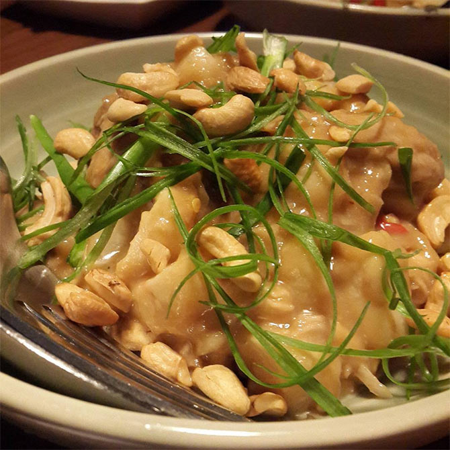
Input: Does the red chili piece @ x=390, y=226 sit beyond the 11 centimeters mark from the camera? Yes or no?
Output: Yes.
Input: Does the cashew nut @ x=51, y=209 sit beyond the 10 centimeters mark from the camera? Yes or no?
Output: Yes.
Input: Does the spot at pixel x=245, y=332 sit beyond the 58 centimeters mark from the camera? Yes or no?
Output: No.
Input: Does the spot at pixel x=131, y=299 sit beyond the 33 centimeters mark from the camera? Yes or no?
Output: No.
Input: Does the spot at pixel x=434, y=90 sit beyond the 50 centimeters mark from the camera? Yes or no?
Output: No.
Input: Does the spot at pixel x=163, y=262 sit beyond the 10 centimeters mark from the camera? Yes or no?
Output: Yes.
